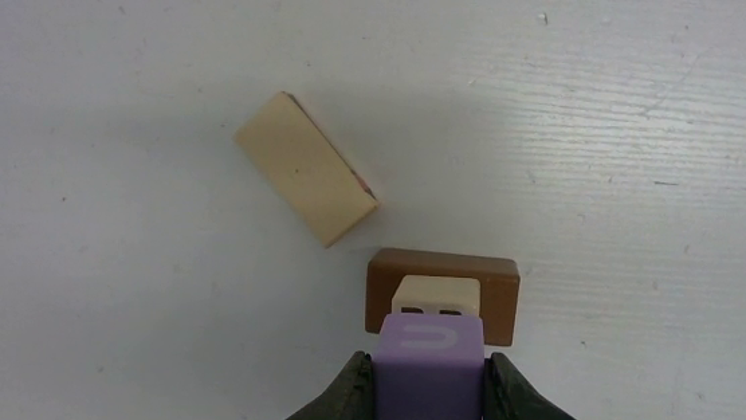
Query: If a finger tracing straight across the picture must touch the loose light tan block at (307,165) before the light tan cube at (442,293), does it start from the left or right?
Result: Left.
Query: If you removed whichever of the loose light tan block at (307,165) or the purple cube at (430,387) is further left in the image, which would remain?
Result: The purple cube.
